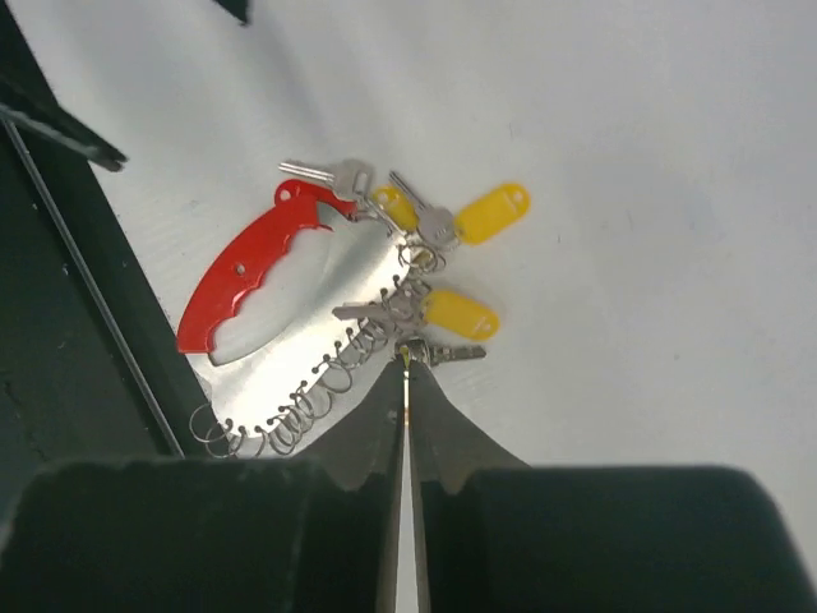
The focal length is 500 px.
Measured sideways from the fingers, the position of the yellow tag seen at (503, 204) is 5.5 centimetres right.
Measured sideways from the fingers, the position of the silver key seen at (347, 178) is 3.4 centimetres left.
Measured along the approach axis, the fingertips are short of the silver key seen at (347, 178) by 15.7 centimetres.
The approach depth from the fingertips to the yellow tag seen at (503, 204) is about 14.6 centimetres.
